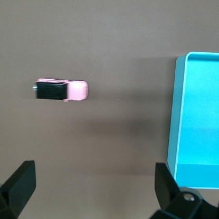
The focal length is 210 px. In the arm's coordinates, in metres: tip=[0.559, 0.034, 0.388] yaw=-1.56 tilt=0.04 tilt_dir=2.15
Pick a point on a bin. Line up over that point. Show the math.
Bin: at (175, 118)
Going straight down, the gripper lands at: (110, 95)
Gap right in the image ≈ 0.163 m
Gap up in the image ≈ -0.054 m
Image right, in the arm's axes = (cos(yaw), sin(yaw)) = (cos(-1.56), sin(-1.56)) = (0.011, -1.000)
Image up, in the arm's axes = (-sin(yaw), cos(yaw)) = (1.000, 0.011)
Move = gap right × image right + gap up × image up = 0.163 × (0.011, -1.000) + (-0.054) × (1.000, 0.011) = (-0.052, -0.164) m
New position = tip + move = (0.559, 0.034) + (-0.052, -0.164) = (0.507, -0.130) m
Length of the move = √((-0.052)² + (-0.164)²) = 0.172 m
Lined up already (within 0.02 m)? 0.172 ≥ 0.02, so no
